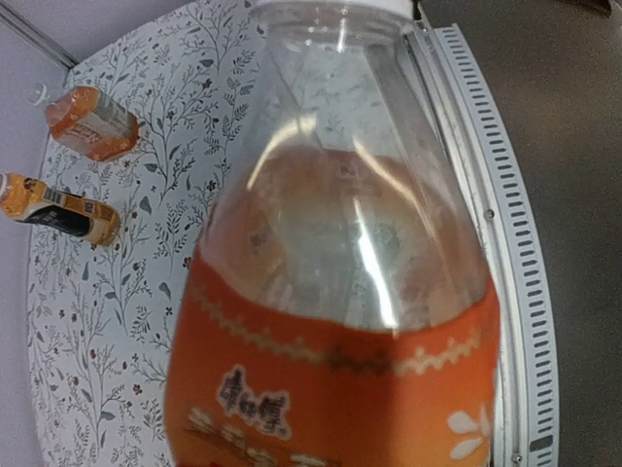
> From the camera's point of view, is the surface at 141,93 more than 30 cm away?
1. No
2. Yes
2
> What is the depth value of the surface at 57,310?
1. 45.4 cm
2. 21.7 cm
1
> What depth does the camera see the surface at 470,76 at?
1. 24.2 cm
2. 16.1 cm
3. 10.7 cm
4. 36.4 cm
4
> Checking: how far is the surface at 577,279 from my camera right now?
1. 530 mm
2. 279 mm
2
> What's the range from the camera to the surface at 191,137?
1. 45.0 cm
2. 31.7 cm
1
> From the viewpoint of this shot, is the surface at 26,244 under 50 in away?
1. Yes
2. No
1
